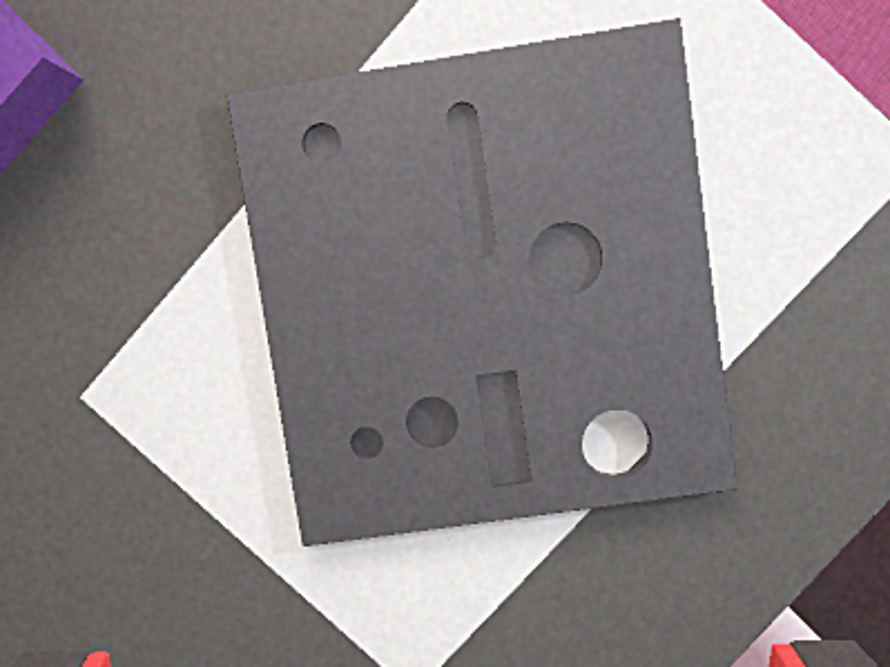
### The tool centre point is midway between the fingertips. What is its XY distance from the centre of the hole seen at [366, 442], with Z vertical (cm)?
4.6

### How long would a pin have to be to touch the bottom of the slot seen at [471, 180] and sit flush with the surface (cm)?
0.3

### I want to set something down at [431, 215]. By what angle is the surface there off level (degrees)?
0

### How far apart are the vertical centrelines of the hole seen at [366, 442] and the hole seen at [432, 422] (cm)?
3.0

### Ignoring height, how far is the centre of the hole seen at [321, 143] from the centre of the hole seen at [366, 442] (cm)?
13.0

